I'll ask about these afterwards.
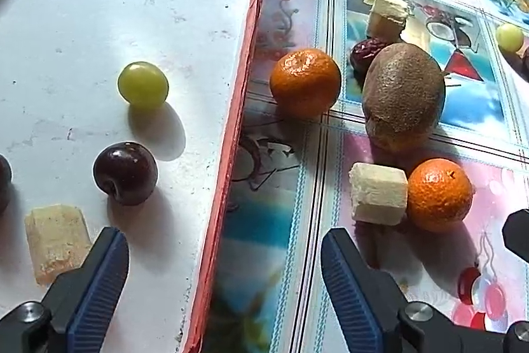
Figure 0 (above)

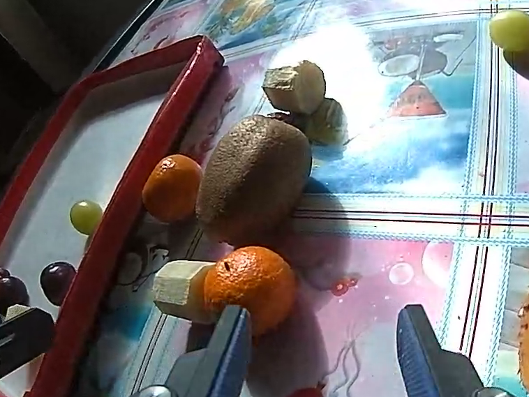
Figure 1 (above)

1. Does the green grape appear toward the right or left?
Right.
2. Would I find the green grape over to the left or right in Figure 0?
Left.
